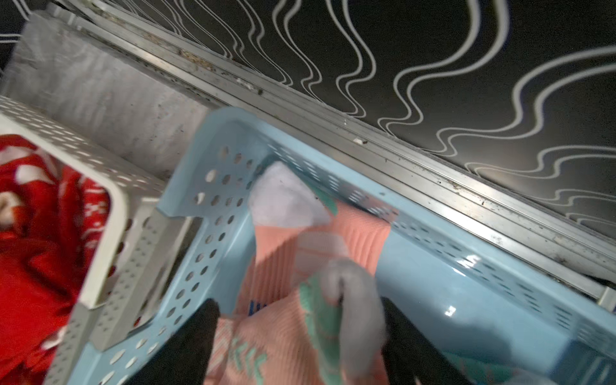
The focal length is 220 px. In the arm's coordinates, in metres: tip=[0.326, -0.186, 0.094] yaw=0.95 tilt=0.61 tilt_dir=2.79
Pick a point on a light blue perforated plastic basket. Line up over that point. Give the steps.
Light blue perforated plastic basket: pixel (491, 310)
Spot straight below the gripper: (314, 279)
Offset right in the picture ≈ 0.121 m
Offset up in the picture ≈ -0.021 m
Picture right, in the arm's axes = (cos(yaw), sin(yaw)) = (cos(0.95), sin(0.95)) = (0.582, 0.813)
Picture up, in the arm's axes = (-sin(yaw), cos(yaw)) = (-0.813, 0.582)
Move = offset right * picture right + offset up * picture up = 0.121 * (0.582, 0.813) + (-0.021) * (-0.813, 0.582) = (0.087, 0.086) m
Goal = tip + move = (0.326, -0.186) + (0.087, 0.086) = (0.413, -0.100) m
Length of the move = sqrt(0.087^2 + 0.086^2) = 0.122 m
Already lined up (within 0.02 m)? 0.122 >= 0.02, so no
